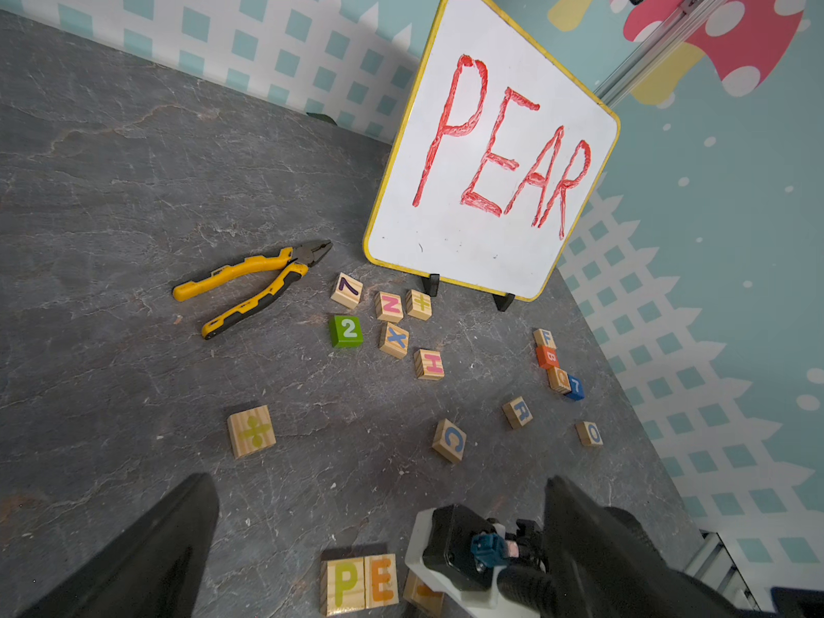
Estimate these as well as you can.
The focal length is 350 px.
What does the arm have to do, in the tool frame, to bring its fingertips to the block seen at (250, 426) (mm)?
left by 99mm / down by 117mm / forward by 137mm
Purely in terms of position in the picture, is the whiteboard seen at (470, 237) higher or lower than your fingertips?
higher
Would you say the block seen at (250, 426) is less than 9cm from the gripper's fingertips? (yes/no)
no
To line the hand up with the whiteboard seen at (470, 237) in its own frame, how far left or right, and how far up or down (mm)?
right by 127mm / down by 51mm
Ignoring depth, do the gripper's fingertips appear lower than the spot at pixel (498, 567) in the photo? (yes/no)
no
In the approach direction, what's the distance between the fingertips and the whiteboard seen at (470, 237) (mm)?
388mm
